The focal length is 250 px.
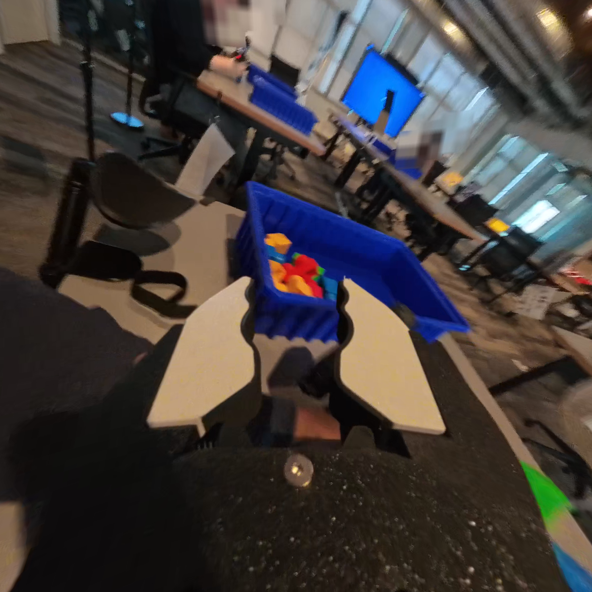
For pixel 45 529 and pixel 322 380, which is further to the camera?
pixel 322 380

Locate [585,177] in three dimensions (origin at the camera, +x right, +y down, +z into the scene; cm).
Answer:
(577.7, -235.8, 495.3)

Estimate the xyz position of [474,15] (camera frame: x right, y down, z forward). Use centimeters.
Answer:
(274.1, -429.5, 380.4)

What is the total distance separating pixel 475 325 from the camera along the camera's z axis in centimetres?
294.7

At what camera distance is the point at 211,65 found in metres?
1.506

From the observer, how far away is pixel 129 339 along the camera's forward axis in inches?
7.67

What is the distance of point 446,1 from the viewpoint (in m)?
3.831

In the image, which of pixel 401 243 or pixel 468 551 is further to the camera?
pixel 401 243

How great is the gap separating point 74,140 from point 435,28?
646.8cm

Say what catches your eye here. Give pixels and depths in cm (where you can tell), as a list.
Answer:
- blue bin (368, 256): 62.3 cm
- black strap (160, 291)
- black chair (128, 195): 29.1 cm

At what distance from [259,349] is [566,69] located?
6.605 m

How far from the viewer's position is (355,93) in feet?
15.759

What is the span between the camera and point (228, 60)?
1557 millimetres

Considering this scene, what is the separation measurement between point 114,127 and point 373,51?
4716 millimetres

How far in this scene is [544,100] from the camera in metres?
4.761

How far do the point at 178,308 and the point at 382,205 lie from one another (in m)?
3.407

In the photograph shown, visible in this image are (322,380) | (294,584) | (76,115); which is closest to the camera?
(294,584)

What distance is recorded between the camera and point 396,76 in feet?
15.120
